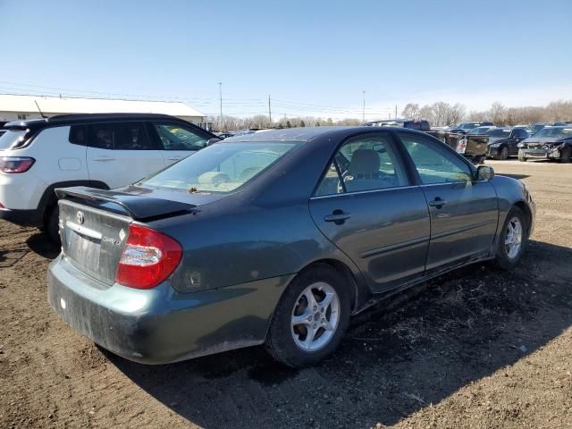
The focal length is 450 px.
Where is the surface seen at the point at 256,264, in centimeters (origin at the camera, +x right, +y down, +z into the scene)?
(-17, 29, 260)

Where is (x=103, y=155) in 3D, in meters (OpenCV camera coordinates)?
(-2.43, -0.79, 5.93)

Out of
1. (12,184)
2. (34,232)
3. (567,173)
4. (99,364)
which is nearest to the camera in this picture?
(99,364)

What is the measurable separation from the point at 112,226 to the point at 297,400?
4.89 ft

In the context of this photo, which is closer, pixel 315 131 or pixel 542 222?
pixel 315 131

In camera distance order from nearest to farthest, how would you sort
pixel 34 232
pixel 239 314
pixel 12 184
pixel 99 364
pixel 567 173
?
pixel 239 314, pixel 99 364, pixel 12 184, pixel 34 232, pixel 567 173

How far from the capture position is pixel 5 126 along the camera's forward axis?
5.48 metres

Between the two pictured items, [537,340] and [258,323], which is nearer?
[258,323]

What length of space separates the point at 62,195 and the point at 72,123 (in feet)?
9.85

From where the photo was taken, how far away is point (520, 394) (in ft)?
8.75

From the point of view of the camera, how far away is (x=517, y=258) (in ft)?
16.1

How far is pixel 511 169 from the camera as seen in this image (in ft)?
55.7

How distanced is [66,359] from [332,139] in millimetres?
2460

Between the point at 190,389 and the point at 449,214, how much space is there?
2.54m

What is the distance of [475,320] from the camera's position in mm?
3682

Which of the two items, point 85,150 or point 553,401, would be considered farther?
point 85,150

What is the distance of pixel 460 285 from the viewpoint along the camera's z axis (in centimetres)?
441

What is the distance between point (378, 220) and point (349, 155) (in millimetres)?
547

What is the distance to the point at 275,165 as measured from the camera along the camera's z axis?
119 inches

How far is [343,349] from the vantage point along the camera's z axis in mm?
3230

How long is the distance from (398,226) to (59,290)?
7.97ft

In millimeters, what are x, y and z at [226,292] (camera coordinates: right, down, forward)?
(-333, 439, 2504)

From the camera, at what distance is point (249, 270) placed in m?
2.58
